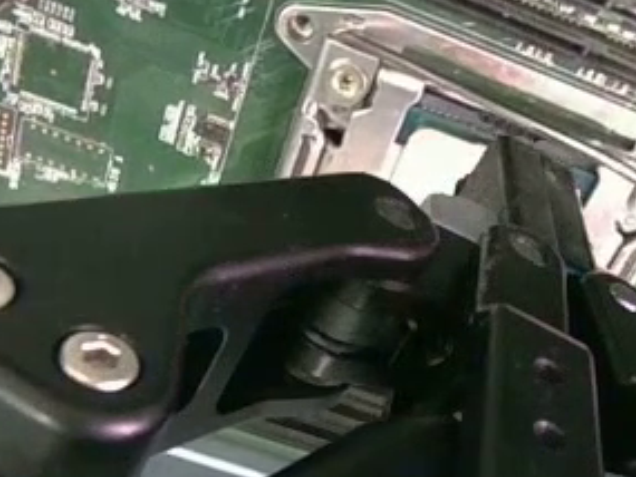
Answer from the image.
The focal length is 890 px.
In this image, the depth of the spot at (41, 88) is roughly 20.1 cm.
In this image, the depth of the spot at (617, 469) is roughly 9.6 cm.
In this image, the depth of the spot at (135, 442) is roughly 7.1 cm.
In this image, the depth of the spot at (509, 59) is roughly 17.6 cm.
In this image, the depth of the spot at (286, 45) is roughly 18.5 cm.
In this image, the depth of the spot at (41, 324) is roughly 7.5 cm.
